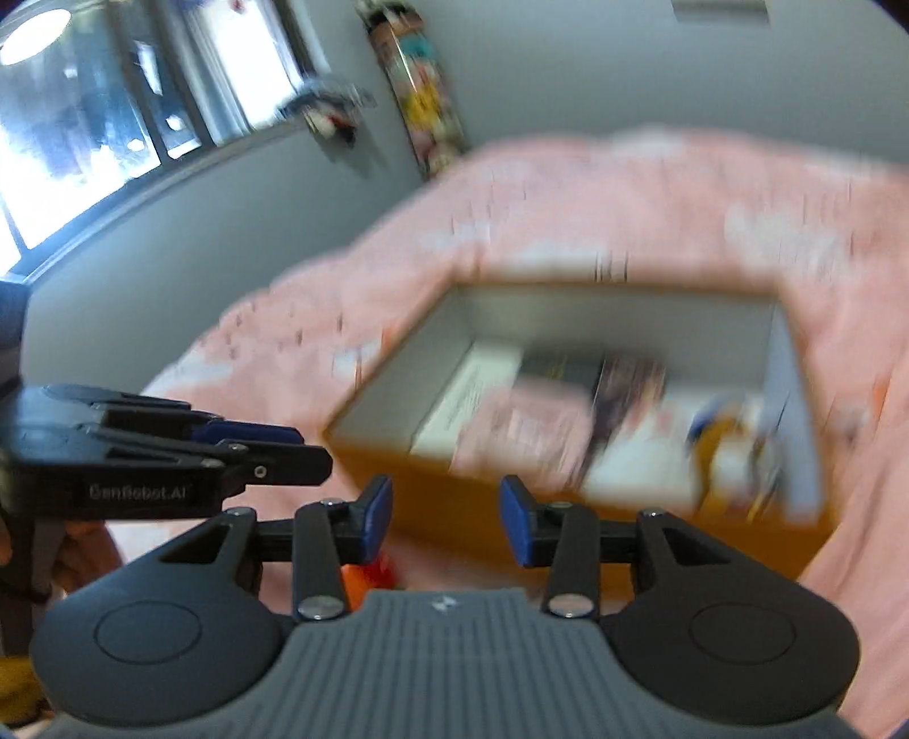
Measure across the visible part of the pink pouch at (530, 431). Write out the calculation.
Physical size: about 9.0 cm
Opposite edges: (471, 420), (588, 443)
Apparent size = sqrt((588 - 471)^2 + (443 - 420)^2) = 119 px
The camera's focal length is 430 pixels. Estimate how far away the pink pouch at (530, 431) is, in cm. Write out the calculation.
Depth = focal length * physical size / apparent size = 430 * 9.0 / 119 = 32.5 cm
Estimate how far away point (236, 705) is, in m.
0.03
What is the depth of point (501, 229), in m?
0.57
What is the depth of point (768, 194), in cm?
43.1
